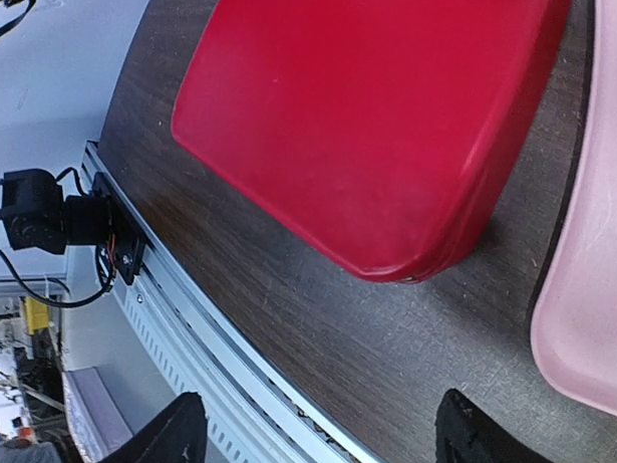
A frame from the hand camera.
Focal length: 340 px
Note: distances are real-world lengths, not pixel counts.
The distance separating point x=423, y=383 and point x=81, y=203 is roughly 16 inches.
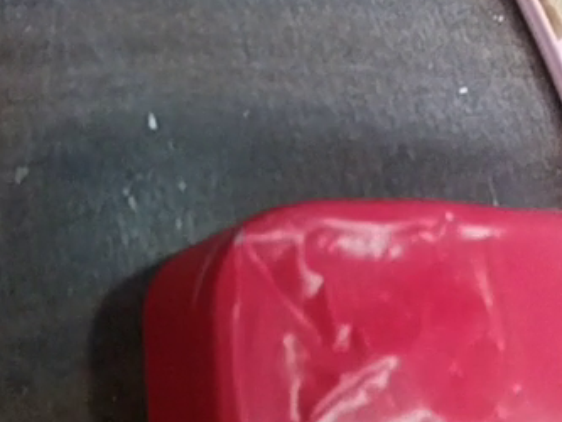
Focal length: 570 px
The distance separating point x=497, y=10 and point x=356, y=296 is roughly 7 inches.
